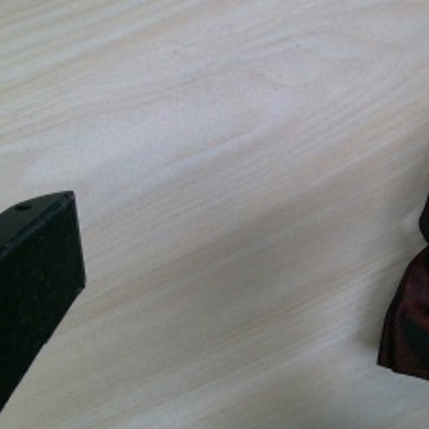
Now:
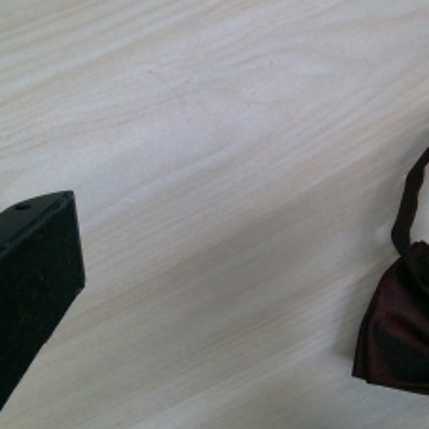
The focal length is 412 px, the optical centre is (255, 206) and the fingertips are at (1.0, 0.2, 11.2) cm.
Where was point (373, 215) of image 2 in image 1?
[400, 203]
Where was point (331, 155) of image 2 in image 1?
[359, 141]
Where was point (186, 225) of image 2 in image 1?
[208, 208]
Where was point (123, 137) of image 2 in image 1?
[148, 117]
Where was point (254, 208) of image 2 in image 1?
[278, 193]
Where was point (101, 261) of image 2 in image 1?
[123, 242]
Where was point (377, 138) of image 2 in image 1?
[405, 124]
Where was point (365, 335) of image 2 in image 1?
[391, 324]
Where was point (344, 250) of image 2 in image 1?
[370, 237]
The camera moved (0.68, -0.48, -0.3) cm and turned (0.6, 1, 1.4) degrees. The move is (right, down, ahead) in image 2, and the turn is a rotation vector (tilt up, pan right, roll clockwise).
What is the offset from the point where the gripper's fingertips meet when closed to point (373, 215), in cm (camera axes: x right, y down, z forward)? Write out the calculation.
Match in image 1: (400, 203)
Lens distortion: small
With the camera's turn undone = (400, 203) rotated by (-0.6, -1, -1.4) degrees = (392, 204)
Shift in x = 392 − 373 = 19 px
Pixels from centre = 392 − 255 = 137 px
Depth = (focal length × move right − pixels from centre × move ahead) ÷ shift = (412 × 0.68 − 137 × (-0.3)) ÷ 19 = (280.16 − (-41.1)) ÷ 19 = 321.26 ÷ 19 = 16.9 cm
Right of the camera = (x − centre x) × depth ÷ focal length = (373 − 255) × 16.9 ÷ 412 = 4.8 cm
Down from the camera = (y − centre y) × depth ÷ focal length = (215 − 206) × 16.9 ÷ 412 = 0.4 cm
Offset = (right, down, depth) − fingertips = (4.8, 0.4, 16.9) − (1.0, 0.2, 11.2) = (3.8, 0.2, 5.7) cm
Is that point where the fingertips would close? no
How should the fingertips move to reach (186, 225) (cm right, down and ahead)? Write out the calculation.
Match in image 1: (208, 208)
Lens distortion: small
With the camera's turn undone = (208, 208) rotated by (-0.6, -1, -1.4) degrees = (201, 214)
Shift in x = 201 − 186 = 15 px
Pixels from centre = 201 − 255 = -54 px
Depth = (focal length × move right − pixels from centre × move ahead) ÷ shift = (412 × 0.68 − (-54) × (-0.3)) ÷ 15 = (280.16 − 16.2) ÷ 15 = 263.96 ÷ 15 = 17.6 cm
Right of the camera = (x − centre x) × depth ÷ focal length = (186 − 255) × 17.6 ÷ 412 = -2.9 cm
Down from the camera = (y − centre y) × depth ÷ focal length = (225 − 206) × 17.6 ÷ 412 = 0.8 cm
Offset = (right, down, depth) − fingertips = (-2.9, 0.8, 17.6) − (1.0, 0.2, 11.2) = (-3.9, 0.6, 6.4) cm
Is that point where the fingertips would close? no
